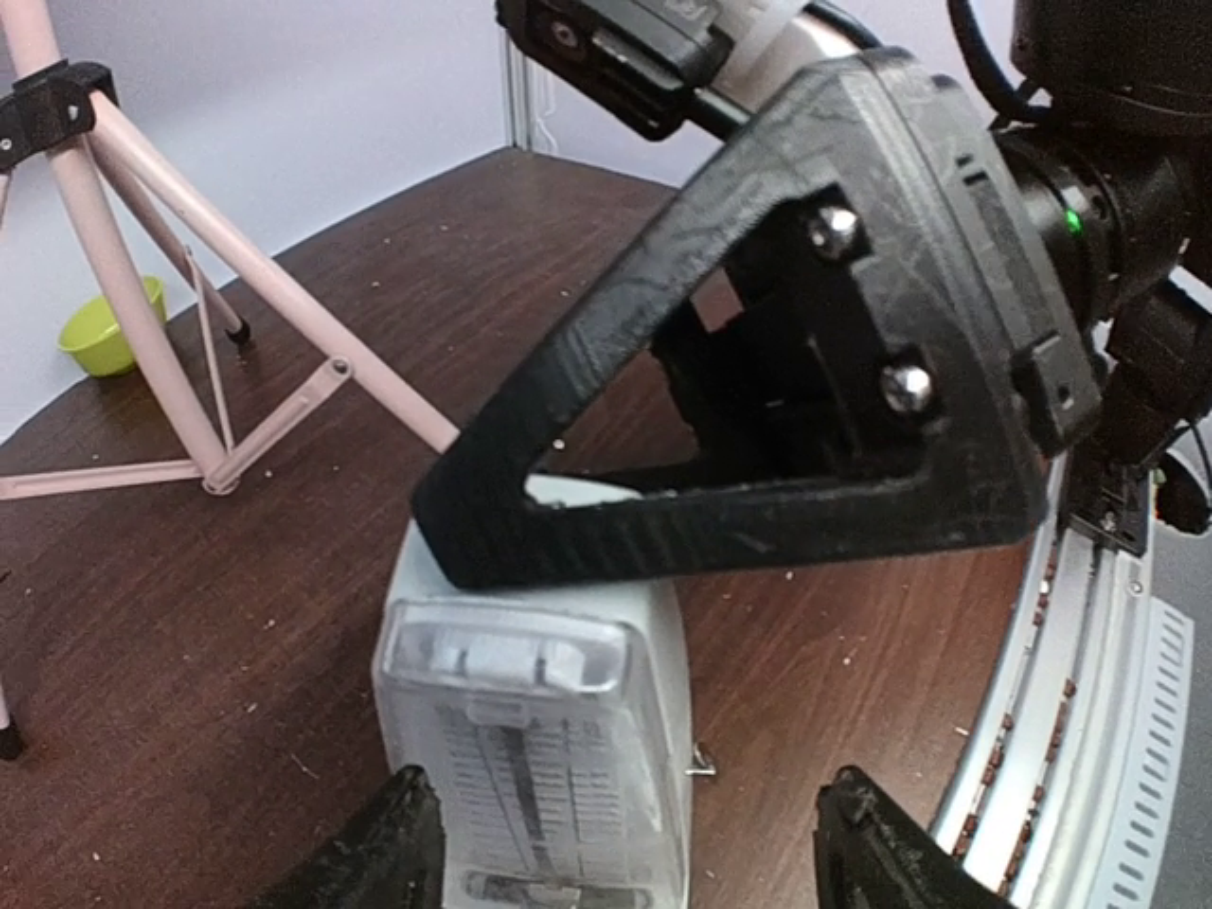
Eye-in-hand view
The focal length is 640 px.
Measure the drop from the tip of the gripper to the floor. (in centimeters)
17

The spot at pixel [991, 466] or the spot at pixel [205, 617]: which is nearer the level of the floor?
spot at pixel [205, 617]

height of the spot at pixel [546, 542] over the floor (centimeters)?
20

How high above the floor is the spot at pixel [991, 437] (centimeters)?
22

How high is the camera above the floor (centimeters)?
27

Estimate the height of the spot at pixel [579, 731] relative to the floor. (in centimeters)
18

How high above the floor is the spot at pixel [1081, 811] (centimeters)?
0

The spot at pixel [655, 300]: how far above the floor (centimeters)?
23

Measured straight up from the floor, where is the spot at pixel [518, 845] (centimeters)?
14

